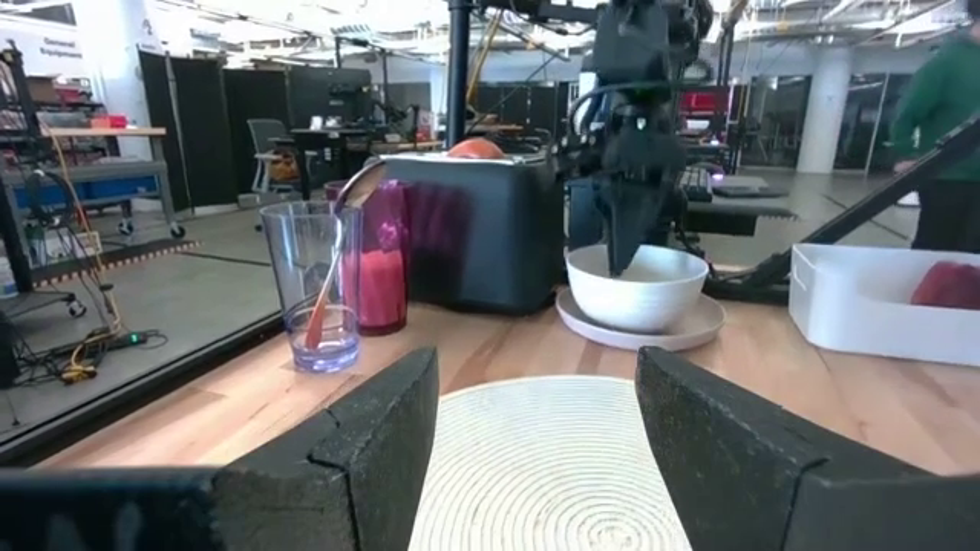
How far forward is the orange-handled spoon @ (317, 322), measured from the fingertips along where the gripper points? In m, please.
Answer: 0.313m
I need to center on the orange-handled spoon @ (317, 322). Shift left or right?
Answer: Left
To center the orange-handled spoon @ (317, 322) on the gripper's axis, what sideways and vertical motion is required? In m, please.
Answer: Left: 0.172m, down: 0.135m
